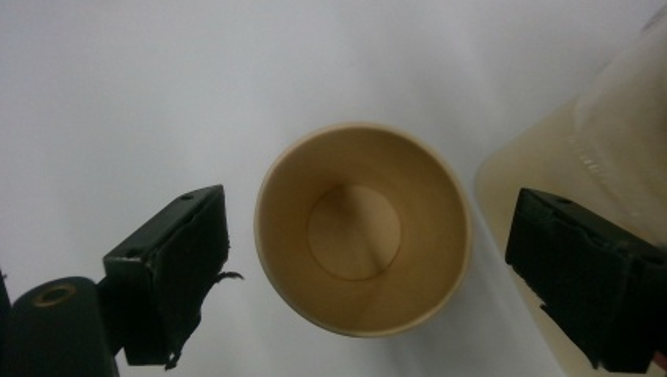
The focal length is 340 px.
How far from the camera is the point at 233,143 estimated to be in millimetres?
205

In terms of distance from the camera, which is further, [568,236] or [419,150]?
[419,150]

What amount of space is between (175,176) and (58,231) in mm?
75

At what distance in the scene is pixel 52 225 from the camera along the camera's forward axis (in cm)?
20.0

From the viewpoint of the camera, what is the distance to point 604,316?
6.4 cm

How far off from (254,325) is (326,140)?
0.12 metres

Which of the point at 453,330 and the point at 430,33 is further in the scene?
the point at 430,33

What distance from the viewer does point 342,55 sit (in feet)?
0.69

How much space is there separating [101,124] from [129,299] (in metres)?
0.19

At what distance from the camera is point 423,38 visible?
212 mm

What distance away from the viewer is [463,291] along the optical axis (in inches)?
7.47

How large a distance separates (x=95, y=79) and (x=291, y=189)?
0.16 metres

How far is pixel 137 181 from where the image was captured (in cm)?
20.3

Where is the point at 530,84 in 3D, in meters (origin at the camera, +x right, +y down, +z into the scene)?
(0.120, -0.063, 0.206)

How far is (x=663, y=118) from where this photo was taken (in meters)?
0.07

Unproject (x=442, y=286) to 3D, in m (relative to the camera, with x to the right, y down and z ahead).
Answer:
(0.038, 0.034, 0.117)

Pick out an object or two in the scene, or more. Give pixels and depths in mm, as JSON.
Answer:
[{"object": "cup", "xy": [362, 228], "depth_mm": 193}]

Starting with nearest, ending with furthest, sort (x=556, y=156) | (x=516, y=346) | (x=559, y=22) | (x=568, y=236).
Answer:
1. (x=568, y=236)
2. (x=556, y=156)
3. (x=516, y=346)
4. (x=559, y=22)
